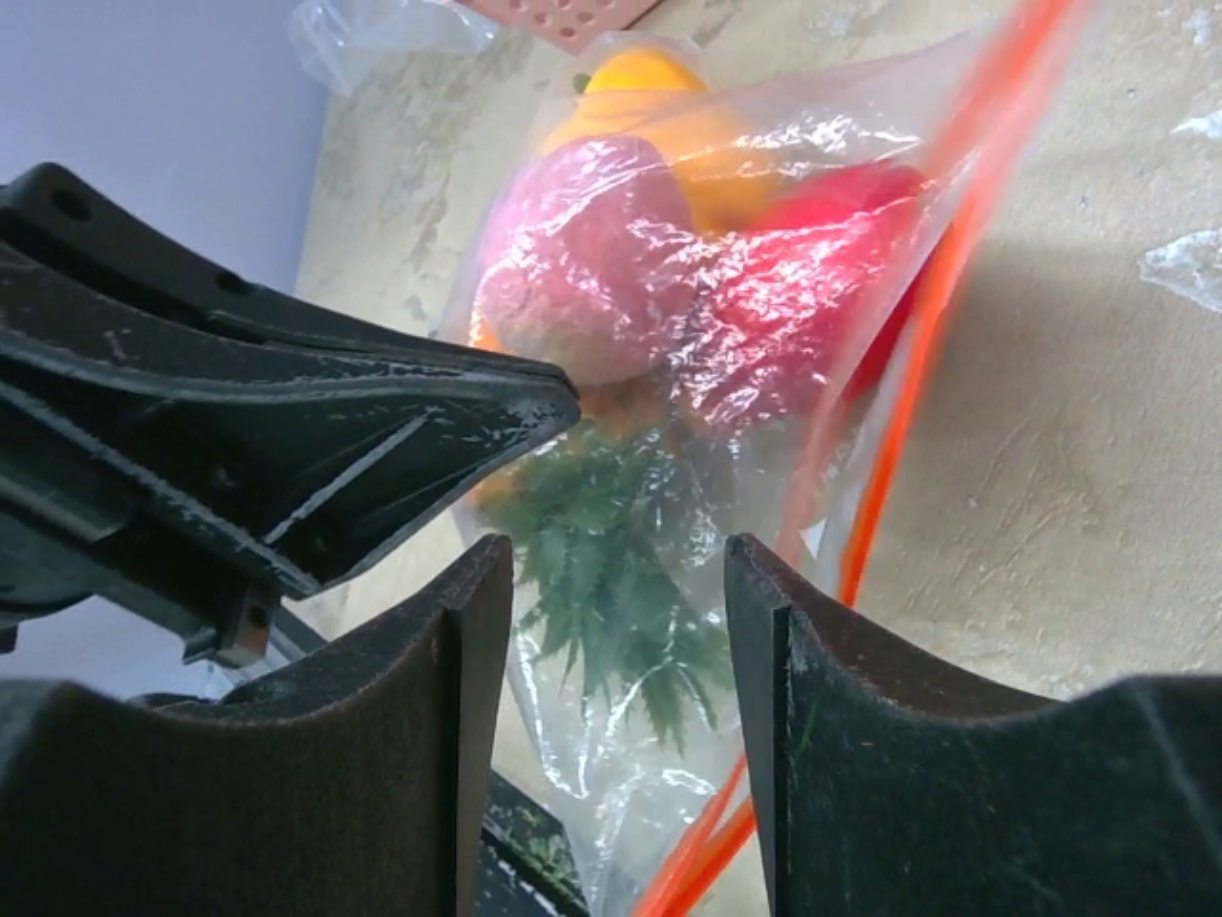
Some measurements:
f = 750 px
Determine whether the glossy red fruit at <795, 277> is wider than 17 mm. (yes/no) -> Yes
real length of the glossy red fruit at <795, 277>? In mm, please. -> 81
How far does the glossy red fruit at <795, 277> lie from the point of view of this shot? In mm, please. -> 202
